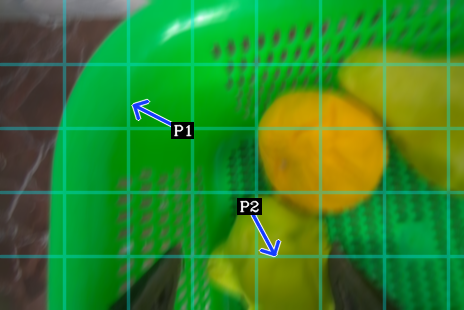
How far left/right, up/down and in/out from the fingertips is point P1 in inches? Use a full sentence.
Relative to the gripper's fingertips, point P1 is positioned 2.3in to the left, 2.6in up and 1.0in forward.
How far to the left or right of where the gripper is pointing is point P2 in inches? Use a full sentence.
To line the gripper up with point P2, it needs to move 0.4in to the right.
